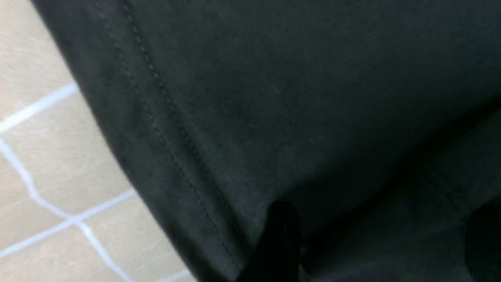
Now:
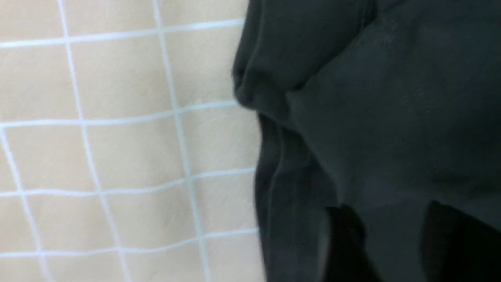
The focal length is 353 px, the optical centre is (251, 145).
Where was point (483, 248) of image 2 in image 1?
on the gripper
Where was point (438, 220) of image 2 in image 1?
on the gripper
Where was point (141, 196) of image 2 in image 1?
out of view
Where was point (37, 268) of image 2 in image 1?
out of view
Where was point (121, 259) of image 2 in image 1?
out of view
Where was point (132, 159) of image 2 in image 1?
out of view
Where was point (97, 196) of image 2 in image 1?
out of view
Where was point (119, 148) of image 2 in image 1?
out of view
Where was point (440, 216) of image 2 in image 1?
on the gripper
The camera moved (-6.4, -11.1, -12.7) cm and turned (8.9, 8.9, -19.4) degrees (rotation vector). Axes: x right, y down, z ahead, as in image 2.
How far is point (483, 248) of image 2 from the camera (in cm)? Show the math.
Same point in image 1: it moves with the camera, so can't triangulate
Depth by eye ≈ 9.1 cm
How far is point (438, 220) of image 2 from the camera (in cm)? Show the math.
Same point in image 1: it moves with the camera, so can't triangulate
Depth by eye ≈ 10.8 cm
